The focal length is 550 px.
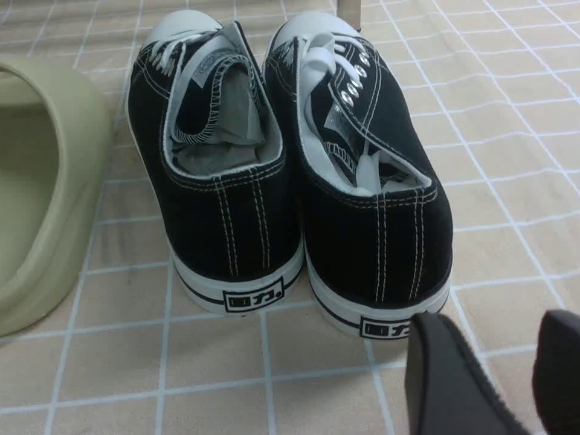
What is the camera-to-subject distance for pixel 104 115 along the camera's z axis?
0.390m

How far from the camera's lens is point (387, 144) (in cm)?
23.3

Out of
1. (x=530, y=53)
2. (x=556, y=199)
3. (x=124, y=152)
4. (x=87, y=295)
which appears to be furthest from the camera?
(x=530, y=53)

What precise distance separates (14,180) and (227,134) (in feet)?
0.487

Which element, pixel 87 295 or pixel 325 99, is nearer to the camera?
pixel 325 99

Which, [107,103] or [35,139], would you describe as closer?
[35,139]

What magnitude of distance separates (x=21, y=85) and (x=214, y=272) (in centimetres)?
27.7

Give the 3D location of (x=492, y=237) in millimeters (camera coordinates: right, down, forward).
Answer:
(113, 11, 314)

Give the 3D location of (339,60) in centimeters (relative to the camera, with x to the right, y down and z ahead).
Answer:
(2.4, -7.7, 27.2)

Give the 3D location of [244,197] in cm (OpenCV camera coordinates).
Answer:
(-1.9, -0.8, 23.3)

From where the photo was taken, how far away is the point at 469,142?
377mm

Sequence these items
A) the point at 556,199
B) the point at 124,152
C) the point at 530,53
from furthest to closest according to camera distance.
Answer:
the point at 530,53 > the point at 124,152 > the point at 556,199

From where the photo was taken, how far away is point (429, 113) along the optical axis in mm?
404

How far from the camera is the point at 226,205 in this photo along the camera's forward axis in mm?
233

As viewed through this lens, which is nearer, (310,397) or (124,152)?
(310,397)

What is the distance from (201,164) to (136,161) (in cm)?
10.5

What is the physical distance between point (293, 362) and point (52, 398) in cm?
11.4

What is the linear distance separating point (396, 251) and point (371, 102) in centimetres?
7.6

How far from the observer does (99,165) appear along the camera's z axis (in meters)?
0.355

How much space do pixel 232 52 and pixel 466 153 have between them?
0.574 ft

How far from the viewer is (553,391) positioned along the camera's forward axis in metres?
0.111

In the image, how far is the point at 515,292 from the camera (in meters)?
0.285

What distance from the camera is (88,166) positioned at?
33.6 centimetres
